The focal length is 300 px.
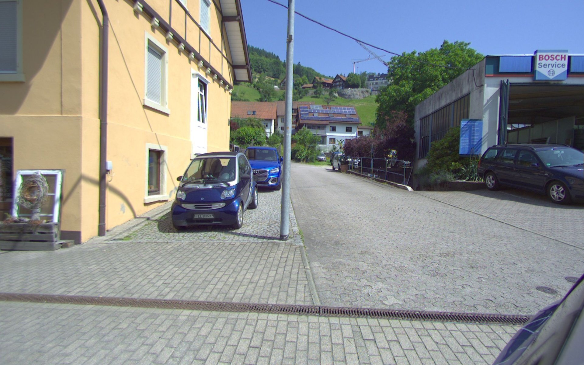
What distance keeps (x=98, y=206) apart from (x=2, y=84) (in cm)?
288

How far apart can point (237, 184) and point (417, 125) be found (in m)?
19.7

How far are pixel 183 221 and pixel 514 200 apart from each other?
8.79 meters

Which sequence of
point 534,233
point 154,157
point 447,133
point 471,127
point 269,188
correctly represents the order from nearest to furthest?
point 534,233
point 154,157
point 269,188
point 471,127
point 447,133

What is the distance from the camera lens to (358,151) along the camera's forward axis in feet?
74.7

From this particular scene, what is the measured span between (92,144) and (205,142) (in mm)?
5604

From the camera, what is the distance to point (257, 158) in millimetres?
11200

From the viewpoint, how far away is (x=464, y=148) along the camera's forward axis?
43.2ft

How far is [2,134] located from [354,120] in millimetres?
71850

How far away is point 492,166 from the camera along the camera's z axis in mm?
10432

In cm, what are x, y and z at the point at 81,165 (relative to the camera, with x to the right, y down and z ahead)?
(-387, -25, 567)

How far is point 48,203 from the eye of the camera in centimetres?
574

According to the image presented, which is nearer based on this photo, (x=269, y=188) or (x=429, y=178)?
(x=269, y=188)

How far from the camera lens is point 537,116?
22.1 m

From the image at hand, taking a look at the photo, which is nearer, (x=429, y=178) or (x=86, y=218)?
(x=86, y=218)

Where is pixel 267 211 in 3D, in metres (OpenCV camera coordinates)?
(-0.54, 0.81, 7.78)

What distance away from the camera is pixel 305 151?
44.3 metres

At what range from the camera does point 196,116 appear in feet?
34.7

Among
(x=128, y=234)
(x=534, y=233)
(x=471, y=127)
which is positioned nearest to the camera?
(x=534, y=233)

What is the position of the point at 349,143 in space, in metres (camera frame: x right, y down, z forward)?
(4.65, -2.61, 23.03)

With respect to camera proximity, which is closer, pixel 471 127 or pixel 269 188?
pixel 269 188

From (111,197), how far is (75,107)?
187 cm

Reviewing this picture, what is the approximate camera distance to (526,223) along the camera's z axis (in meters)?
6.24
